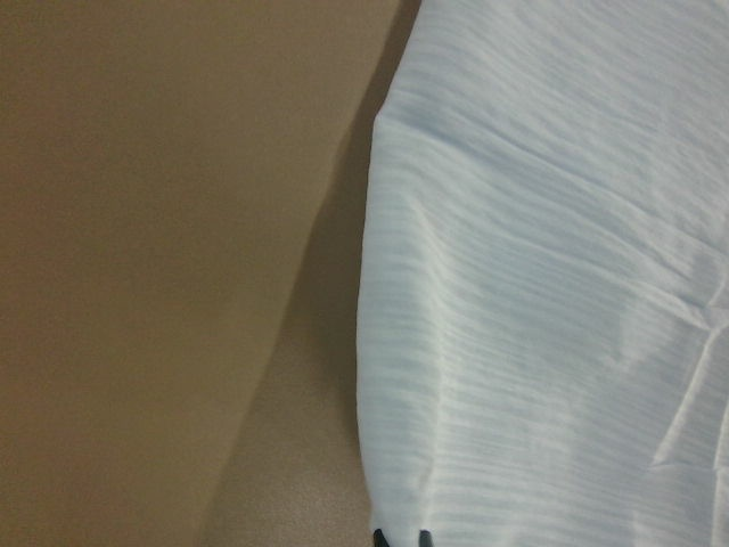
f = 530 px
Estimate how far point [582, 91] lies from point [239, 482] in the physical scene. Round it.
7 inches
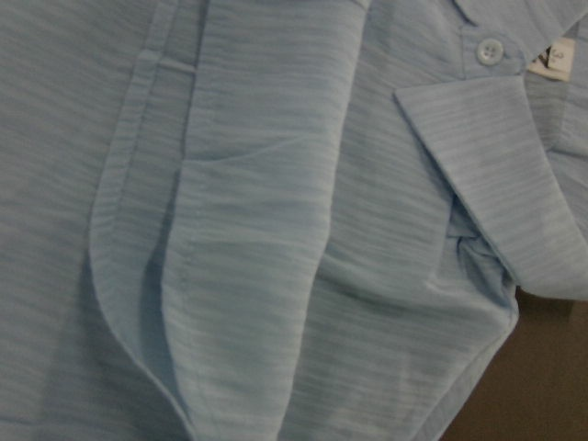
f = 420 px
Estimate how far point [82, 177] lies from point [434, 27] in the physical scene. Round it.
6 inches
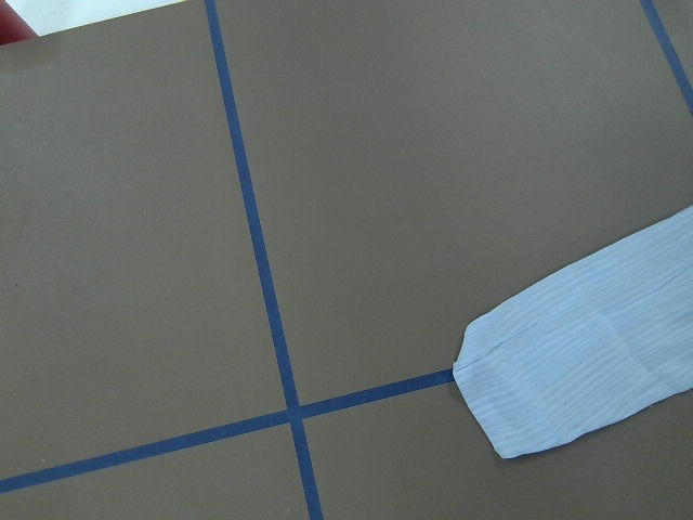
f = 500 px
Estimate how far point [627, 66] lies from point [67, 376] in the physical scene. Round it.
22 inches
